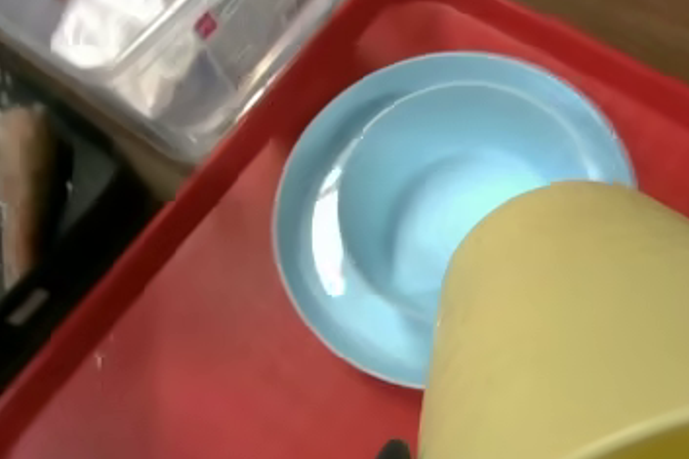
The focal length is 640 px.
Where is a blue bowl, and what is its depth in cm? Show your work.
Pixel: (457, 129)
Endpoints: (301, 316), (551, 77)
Span in pixels = sqrt((551 - 301)^2 + (316 - 77)^2) = 346 px
Actual span: about 18.3 cm
Depth = focal length * actual span / span in pixels = 640 * 18.3 / 346 = 33.8 cm
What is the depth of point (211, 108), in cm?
35.6
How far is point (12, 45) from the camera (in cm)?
42.2
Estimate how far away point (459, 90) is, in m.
0.36
